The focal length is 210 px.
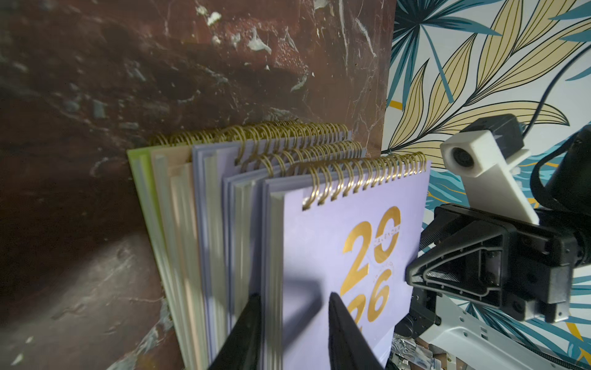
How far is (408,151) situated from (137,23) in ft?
2.066

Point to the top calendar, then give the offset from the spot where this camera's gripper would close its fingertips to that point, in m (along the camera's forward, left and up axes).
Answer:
(352, 240), offset (0.016, -0.031, 0.022)

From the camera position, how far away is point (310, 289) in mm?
92

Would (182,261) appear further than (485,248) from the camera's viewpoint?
No

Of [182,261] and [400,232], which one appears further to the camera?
[400,232]

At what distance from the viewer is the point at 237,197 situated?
80 mm

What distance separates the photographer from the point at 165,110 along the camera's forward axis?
11.3cm

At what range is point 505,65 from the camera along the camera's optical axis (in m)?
0.443

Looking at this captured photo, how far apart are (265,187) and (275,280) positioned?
35 millimetres

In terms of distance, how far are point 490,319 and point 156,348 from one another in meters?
0.791

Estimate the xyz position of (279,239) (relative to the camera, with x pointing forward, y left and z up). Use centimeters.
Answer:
(7.8, 0.6, -1.9)

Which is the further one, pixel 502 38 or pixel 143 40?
pixel 502 38

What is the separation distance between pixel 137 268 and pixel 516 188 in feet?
0.891

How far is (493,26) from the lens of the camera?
44.1 cm

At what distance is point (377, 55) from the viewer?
0.407 metres

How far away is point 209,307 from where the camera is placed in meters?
0.103

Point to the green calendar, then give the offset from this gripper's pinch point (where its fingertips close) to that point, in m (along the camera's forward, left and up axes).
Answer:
(140, 178), offset (0.005, 0.075, 0.053)

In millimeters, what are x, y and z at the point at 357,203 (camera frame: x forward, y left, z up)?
(110, -33, -9)

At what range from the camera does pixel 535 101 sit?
1.410 feet
